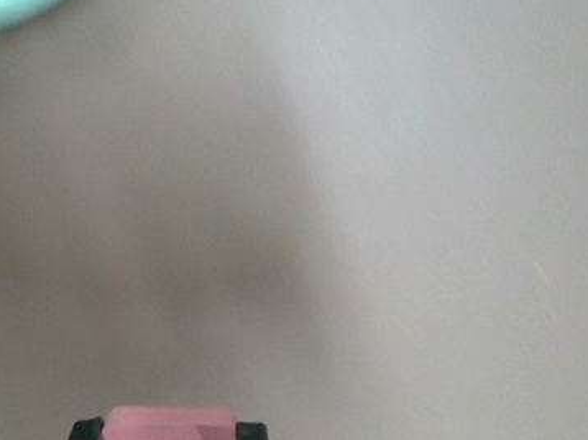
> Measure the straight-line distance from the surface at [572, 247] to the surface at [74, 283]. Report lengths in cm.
22 cm
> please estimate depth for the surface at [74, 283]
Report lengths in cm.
28 cm
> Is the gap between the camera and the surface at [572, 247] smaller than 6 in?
no
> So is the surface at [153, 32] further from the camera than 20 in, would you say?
no
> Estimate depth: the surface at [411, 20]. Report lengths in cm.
27 cm
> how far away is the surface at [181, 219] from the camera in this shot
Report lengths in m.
0.28 m
